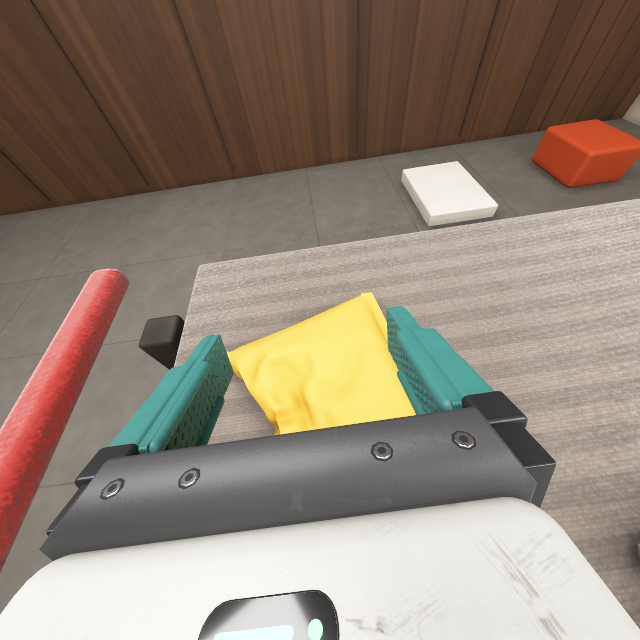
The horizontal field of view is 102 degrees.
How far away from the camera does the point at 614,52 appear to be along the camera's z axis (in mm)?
1483

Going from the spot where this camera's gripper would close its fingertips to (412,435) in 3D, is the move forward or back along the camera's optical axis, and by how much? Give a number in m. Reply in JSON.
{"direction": "back", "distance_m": 0.094}

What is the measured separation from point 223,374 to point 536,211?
171.8 cm

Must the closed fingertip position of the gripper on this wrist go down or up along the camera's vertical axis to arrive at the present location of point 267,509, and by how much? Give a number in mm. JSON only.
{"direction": "down", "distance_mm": 23}

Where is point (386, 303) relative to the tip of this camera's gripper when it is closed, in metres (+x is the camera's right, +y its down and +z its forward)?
(0.119, -0.040, 0.280)

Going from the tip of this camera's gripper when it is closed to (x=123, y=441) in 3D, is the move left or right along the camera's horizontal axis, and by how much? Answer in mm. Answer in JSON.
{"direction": "left", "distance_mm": 55}

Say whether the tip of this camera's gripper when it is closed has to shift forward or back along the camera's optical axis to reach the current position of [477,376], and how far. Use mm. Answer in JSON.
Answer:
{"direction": "back", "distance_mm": 67}

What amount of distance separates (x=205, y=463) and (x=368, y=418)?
24.6cm

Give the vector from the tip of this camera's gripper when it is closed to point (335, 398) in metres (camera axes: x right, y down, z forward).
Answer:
(0.026, 0.080, 0.153)

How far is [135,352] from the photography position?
1041 mm

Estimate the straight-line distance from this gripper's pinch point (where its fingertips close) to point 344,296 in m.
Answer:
0.307

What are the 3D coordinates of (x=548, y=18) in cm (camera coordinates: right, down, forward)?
(118.7, -156.7, 134.5)

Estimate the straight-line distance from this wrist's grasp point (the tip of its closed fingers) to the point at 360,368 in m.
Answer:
0.185

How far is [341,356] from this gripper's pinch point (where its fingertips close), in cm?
18.8

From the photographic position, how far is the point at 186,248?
1.407 metres

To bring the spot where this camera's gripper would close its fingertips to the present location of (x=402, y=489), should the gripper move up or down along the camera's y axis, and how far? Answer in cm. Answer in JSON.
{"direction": "down", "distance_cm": 1.9}

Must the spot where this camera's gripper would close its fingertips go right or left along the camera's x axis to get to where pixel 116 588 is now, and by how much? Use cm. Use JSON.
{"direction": "left", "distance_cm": 2.5}

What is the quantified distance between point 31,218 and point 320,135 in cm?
205.0

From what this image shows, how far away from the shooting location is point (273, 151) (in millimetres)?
1704

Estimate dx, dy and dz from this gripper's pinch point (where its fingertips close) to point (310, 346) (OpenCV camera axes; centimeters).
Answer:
(-0.5, 2.2, 18.8)
